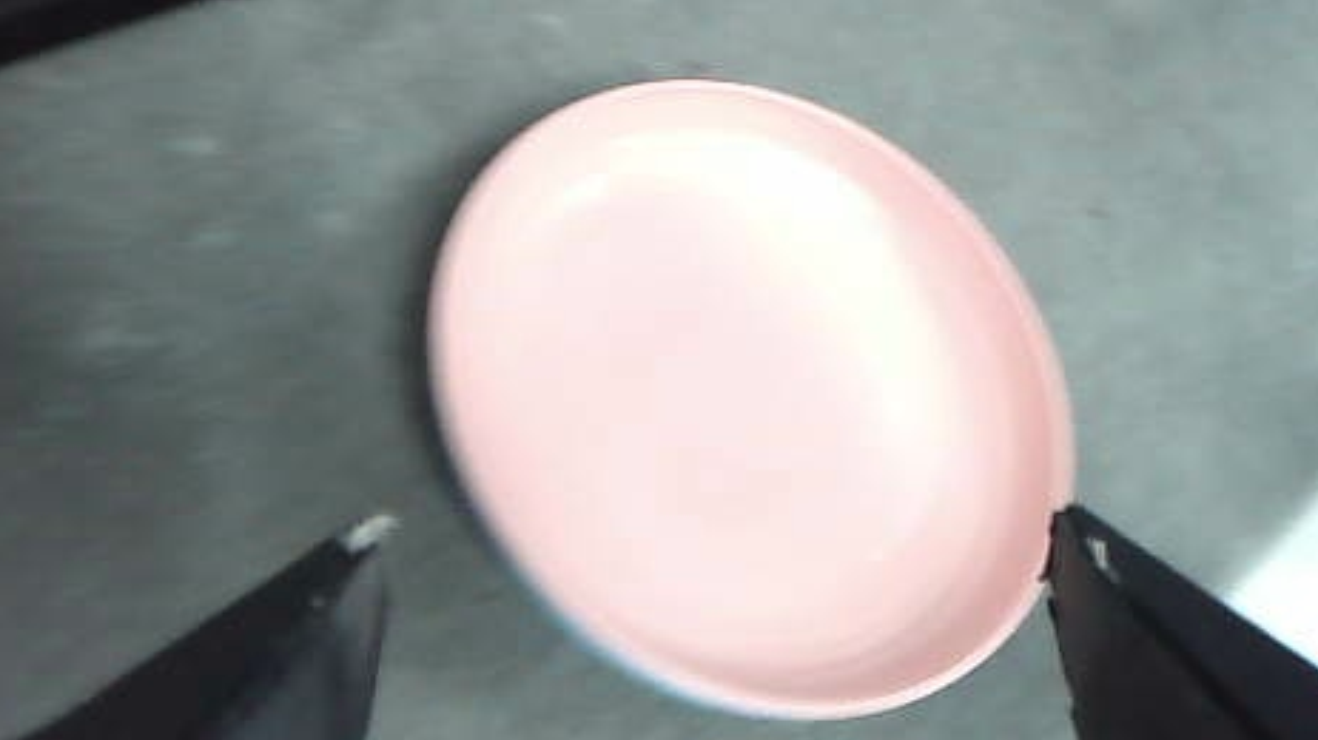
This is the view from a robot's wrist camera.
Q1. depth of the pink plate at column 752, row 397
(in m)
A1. The camera is separated from the pink plate at column 752, row 397 by 0.407 m.

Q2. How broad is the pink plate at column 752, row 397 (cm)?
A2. The estimated width of the pink plate at column 752, row 397 is 20.2 cm.

